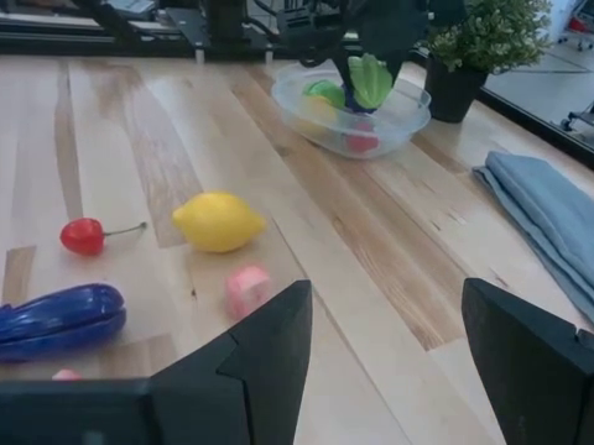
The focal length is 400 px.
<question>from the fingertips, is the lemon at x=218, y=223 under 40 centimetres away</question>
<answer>yes</answer>
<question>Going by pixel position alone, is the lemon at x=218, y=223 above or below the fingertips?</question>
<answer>above</answer>
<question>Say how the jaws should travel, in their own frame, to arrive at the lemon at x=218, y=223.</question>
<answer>10.0 centimetres to the left / 3.8 centimetres down / 15.6 centimetres forward</answer>
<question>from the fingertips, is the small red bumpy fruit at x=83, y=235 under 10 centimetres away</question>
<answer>no</answer>
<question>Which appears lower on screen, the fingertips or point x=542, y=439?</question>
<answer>point x=542, y=439</answer>
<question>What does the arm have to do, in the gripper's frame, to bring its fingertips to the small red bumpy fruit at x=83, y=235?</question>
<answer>18.3 centimetres to the left / 4.1 centimetres down / 14.2 centimetres forward</answer>
